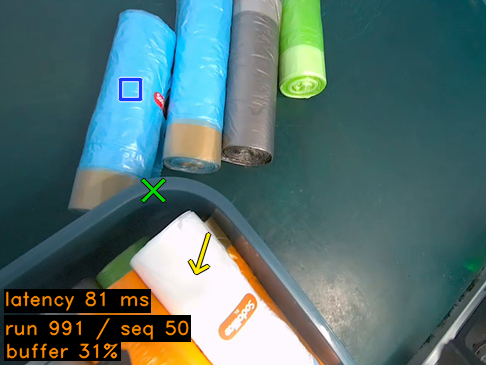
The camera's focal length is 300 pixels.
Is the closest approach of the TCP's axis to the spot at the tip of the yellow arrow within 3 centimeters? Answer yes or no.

no

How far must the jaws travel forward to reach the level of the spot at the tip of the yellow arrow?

~6.5 centimeters

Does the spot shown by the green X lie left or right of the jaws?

left

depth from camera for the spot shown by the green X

~18.0 centimeters

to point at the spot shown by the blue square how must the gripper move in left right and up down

left by 11.0 centimeters and up by 4.1 centimeters

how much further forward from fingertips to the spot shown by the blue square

~16.4 centimeters

